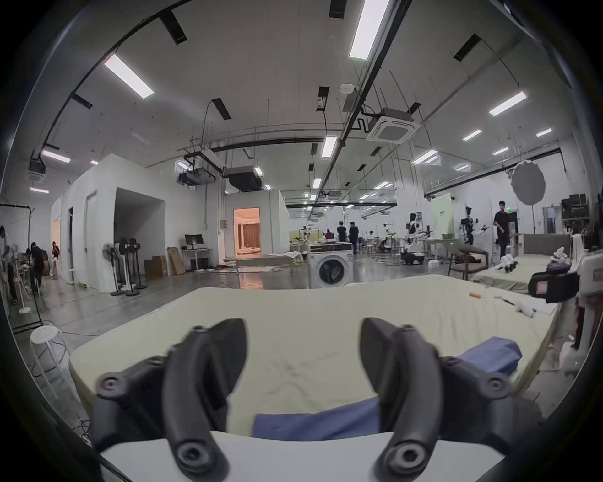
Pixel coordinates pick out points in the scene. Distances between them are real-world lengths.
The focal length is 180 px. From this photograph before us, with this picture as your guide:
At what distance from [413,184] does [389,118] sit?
4952 mm

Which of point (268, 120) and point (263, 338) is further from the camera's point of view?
point (268, 120)

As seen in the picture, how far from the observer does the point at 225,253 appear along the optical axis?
276.77 inches

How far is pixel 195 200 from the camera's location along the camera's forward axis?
6.126 m

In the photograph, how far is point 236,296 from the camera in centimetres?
109.3

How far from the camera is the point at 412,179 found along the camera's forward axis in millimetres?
6669

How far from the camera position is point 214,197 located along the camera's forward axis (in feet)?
21.262

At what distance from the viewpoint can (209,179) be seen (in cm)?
597.2

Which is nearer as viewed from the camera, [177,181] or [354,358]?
[354,358]

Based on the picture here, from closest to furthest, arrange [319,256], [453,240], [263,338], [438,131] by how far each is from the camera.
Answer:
[263,338] → [319,256] → [453,240] → [438,131]

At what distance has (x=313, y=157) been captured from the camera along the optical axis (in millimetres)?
8746

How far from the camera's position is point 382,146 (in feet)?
24.376

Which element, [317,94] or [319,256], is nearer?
[319,256]

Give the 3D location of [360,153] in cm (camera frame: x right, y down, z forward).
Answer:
(306.1, -460.8, 831.8)

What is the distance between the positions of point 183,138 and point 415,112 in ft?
29.699

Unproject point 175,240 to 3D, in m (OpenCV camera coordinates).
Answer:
(-4.148, -0.022, 4.889)

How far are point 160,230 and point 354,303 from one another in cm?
586.4

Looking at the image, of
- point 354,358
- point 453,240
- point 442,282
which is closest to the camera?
point 354,358

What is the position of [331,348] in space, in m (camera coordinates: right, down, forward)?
(0.097, 0.352, 0.509)

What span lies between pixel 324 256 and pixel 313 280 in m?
0.356

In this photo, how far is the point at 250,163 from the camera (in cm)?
858.2

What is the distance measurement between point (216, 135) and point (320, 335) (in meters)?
7.831

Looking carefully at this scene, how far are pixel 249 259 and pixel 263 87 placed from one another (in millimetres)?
4972
